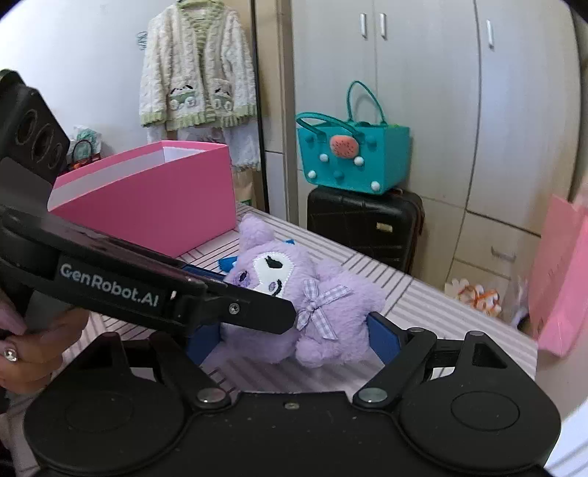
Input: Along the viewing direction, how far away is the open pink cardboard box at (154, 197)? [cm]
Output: about 25.3cm
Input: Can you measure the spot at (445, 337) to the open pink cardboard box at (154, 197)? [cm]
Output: about 30.1cm
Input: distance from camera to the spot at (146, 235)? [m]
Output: about 0.261m
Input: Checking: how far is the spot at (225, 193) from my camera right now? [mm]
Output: about 323mm
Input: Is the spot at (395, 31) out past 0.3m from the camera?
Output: yes
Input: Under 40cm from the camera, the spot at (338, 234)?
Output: no
